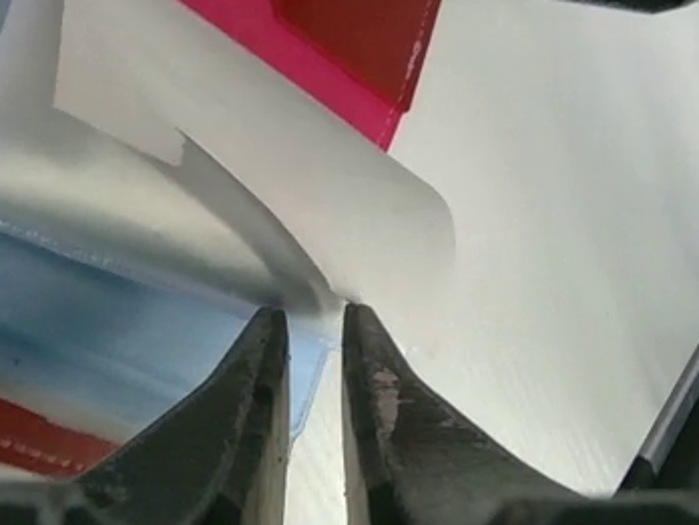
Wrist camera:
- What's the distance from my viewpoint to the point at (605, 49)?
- 28.3 centimetres.
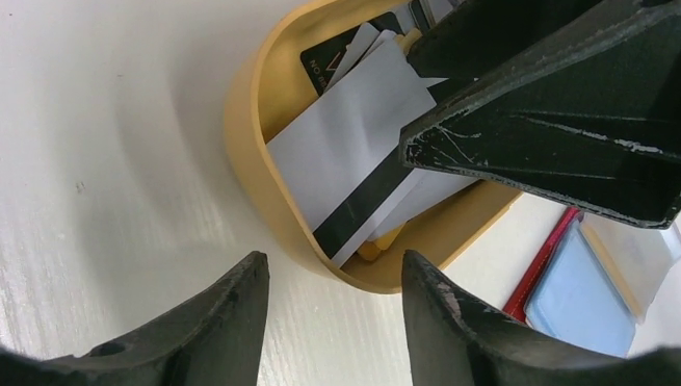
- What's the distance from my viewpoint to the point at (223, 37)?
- 17.1 centimetres.
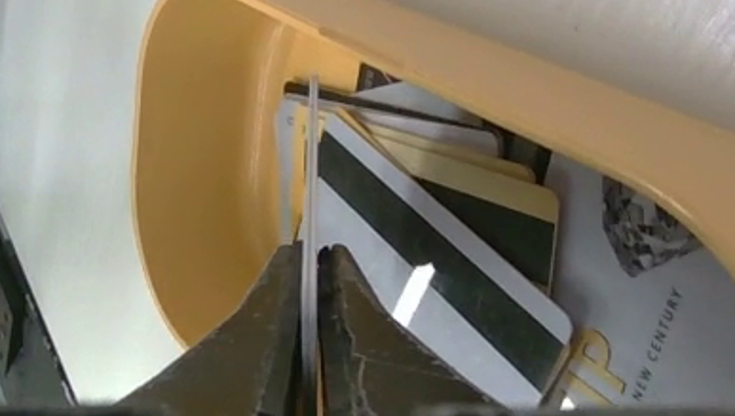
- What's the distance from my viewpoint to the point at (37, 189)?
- 46.2 centimetres.
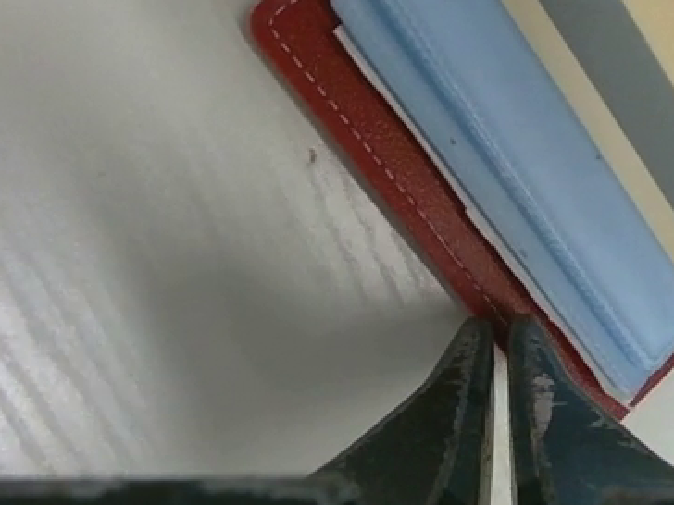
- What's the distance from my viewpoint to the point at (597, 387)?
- 15.1 centimetres.
